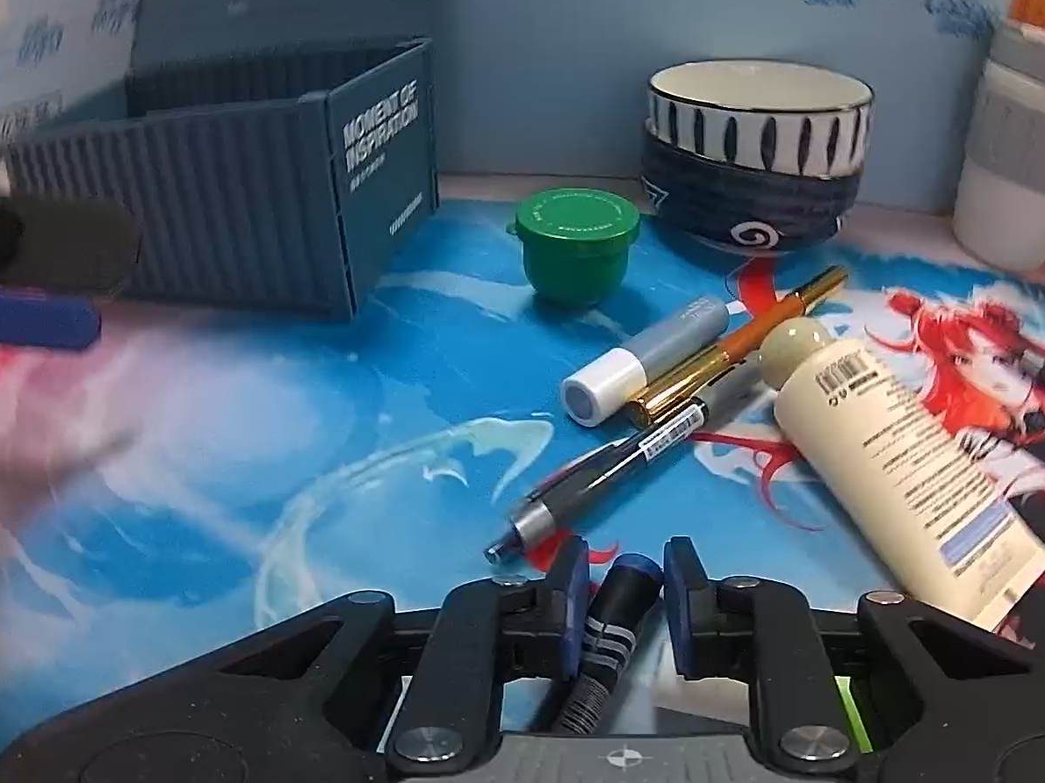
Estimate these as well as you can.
the green cup, width
(in centimetres) Roughly is fine.
Answer: 4 cm
distance from the cream bottle near (898, 463) to the orange-gold pen near (740, 341) in centimetres? Roughly is fine.
Answer: 8 cm
Along the viewing direction, how far away is the grey-and-white marker in centimetres? Roughly is fine.
Answer: 22 cm
What's the as-the-crow-flies distance from the box near (231, 226) to the green cup near (578, 244) in centimetres? Roughly is fine.
Answer: 14 cm
How far do you reckon the grey sleeve near (1030, 156) is from the black click pen near (608, 463) in centimetres? Roughly is fine.
Answer: 29 cm
